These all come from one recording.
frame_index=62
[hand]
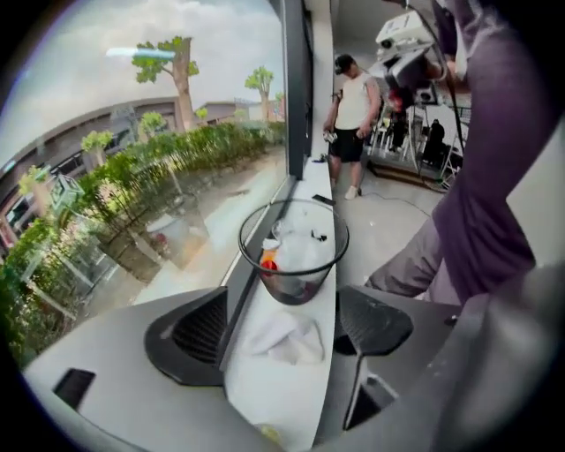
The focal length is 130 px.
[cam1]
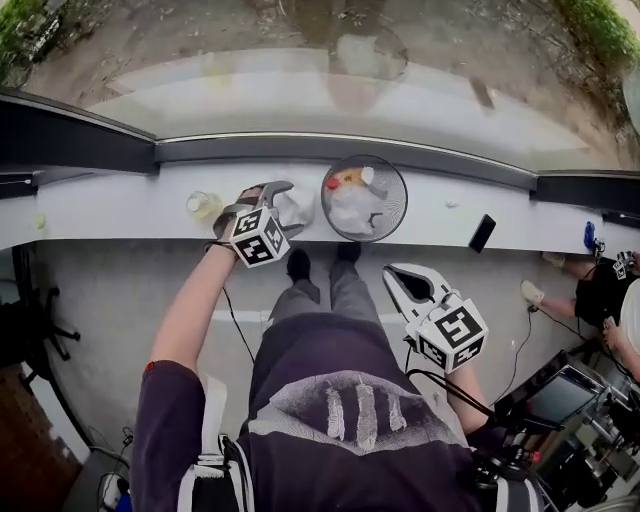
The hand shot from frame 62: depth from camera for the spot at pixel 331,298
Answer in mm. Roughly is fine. 361
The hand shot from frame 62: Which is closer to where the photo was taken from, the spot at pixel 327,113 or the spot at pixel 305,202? spot at pixel 305,202
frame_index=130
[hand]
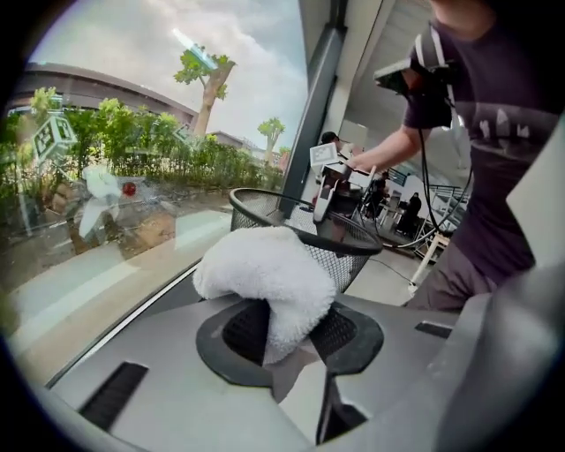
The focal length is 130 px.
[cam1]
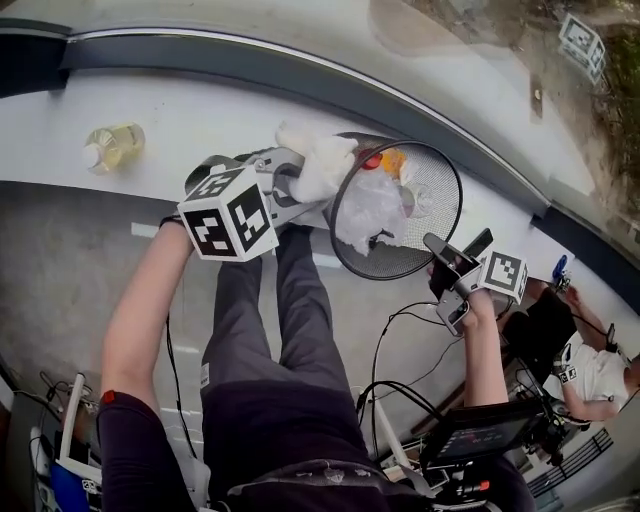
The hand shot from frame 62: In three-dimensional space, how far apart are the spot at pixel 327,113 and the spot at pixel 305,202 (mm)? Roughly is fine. 1523
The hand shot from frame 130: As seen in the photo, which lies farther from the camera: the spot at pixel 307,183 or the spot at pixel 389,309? spot at pixel 307,183
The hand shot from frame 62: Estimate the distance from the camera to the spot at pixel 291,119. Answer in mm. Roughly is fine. 746
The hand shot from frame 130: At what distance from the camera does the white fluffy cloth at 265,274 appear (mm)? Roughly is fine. 79
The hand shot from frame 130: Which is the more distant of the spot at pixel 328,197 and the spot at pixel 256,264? spot at pixel 328,197
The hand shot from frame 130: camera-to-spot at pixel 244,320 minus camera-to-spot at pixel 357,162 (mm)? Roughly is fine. -204
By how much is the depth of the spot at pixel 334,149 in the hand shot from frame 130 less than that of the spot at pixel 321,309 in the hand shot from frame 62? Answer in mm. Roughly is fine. 71
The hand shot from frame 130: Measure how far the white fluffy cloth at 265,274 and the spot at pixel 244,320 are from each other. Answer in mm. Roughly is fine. 34
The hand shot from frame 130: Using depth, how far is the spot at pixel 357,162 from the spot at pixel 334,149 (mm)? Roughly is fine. 64
